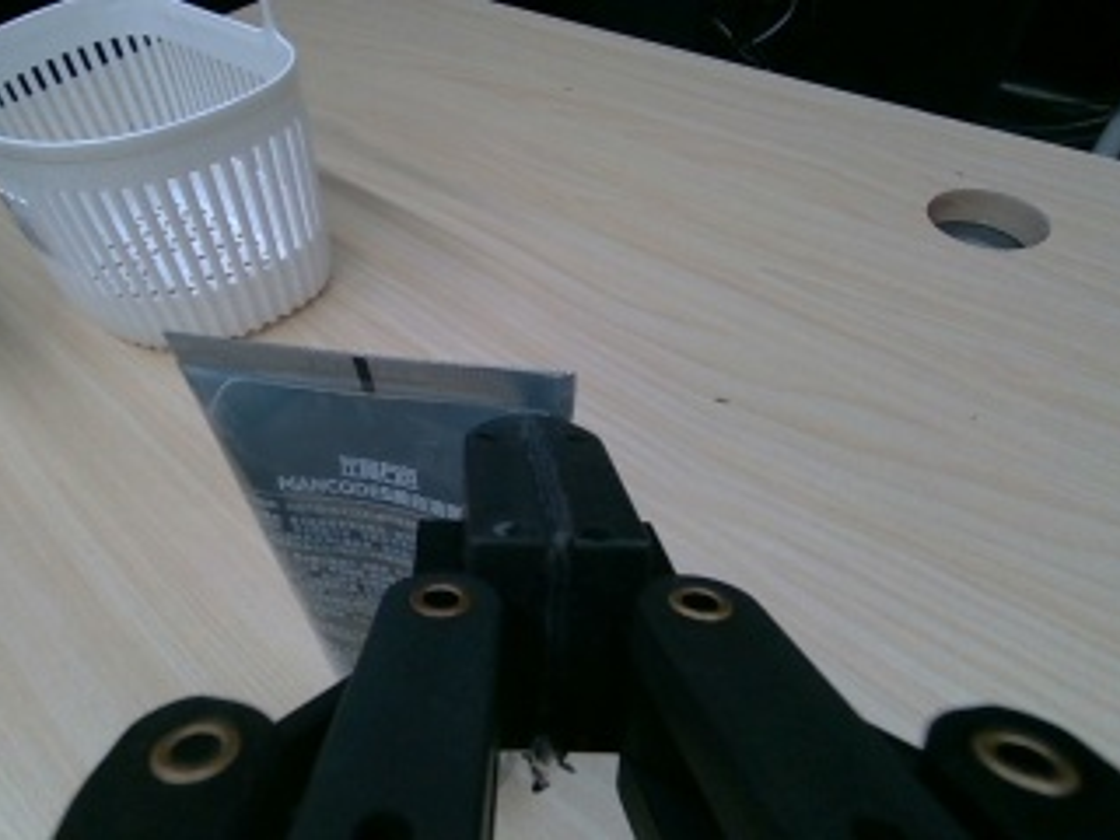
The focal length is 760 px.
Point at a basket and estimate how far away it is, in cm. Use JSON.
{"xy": [124, 99], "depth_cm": 38.3}
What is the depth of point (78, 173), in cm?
26.1
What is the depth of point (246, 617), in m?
0.243
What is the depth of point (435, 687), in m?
0.061
